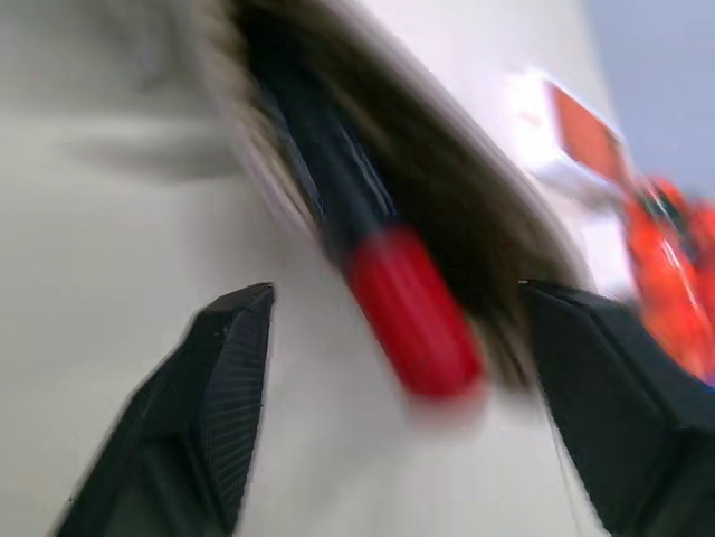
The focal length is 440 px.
the depth at the point at column 140, row 177? No need to be exact.
153 millimetres
Estimate the camera's range to the point at column 186, row 346. No need to be exact.
69 millimetres
Quick check: how far is the point at column 593, row 153 from the point at column 562, row 141? No need to be exact.
63 millimetres
I need the actual distance from the point at column 392, row 215 to the point at column 186, row 346, not the on-screen one. No need to be exact.
71 millimetres
distance camera the point at column 562, row 141
No need to be exact.
374 millimetres
The point at column 593, row 153 is it farther from camera than the point at column 392, row 215?
yes
